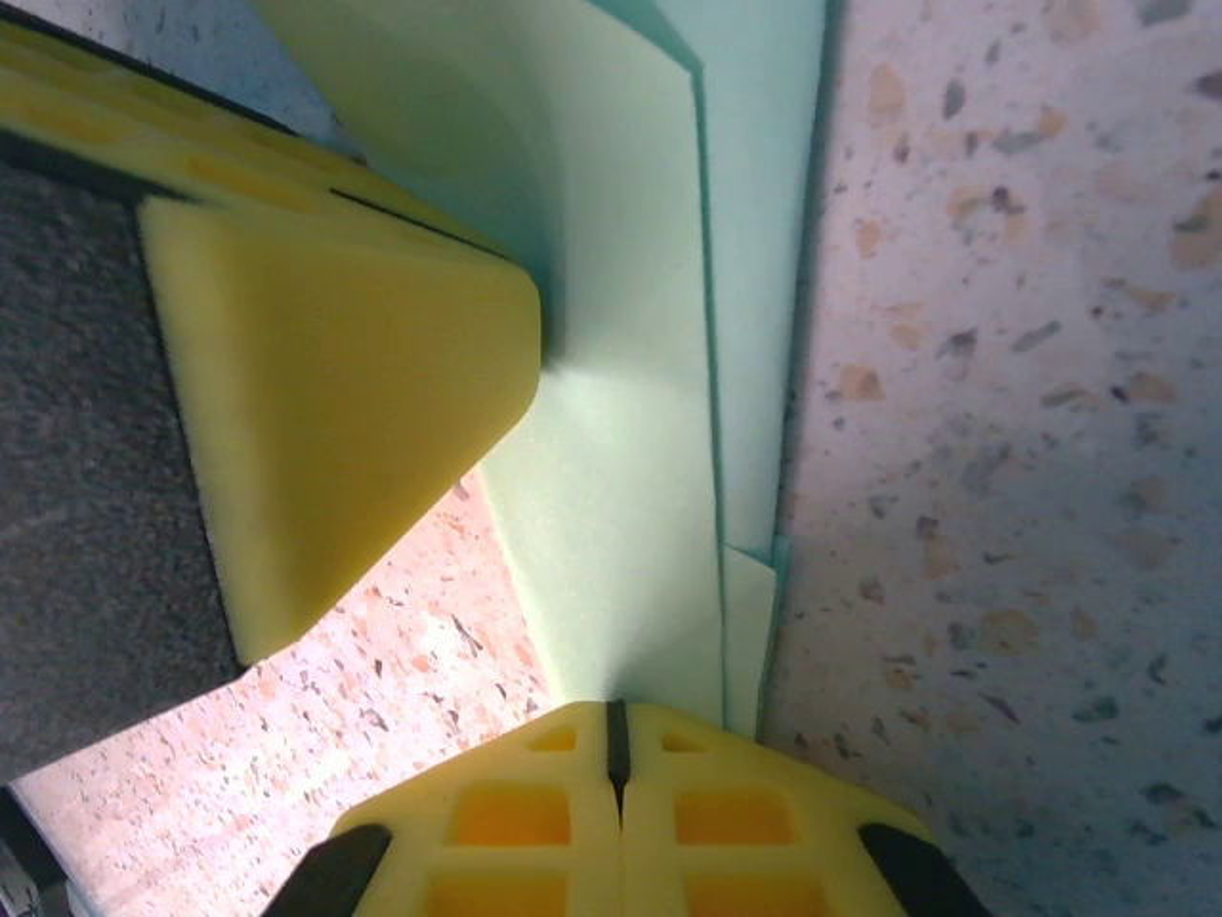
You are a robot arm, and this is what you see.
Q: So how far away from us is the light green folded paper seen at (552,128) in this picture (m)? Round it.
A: 0.07 m
